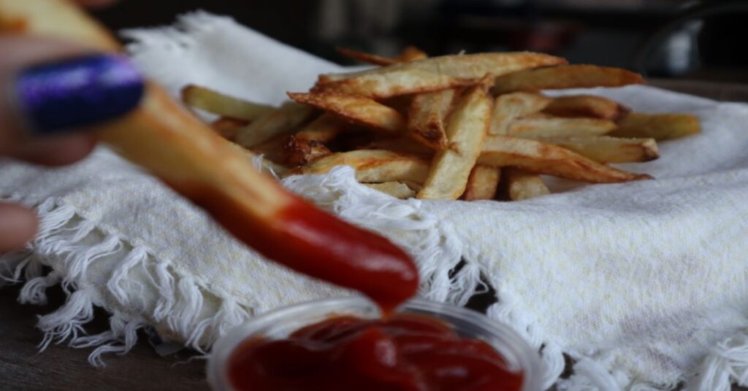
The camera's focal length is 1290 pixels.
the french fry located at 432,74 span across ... 1.0 centimetres
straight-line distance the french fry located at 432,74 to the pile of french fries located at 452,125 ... 2.6 centimetres
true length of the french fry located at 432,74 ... 8.0 centimetres
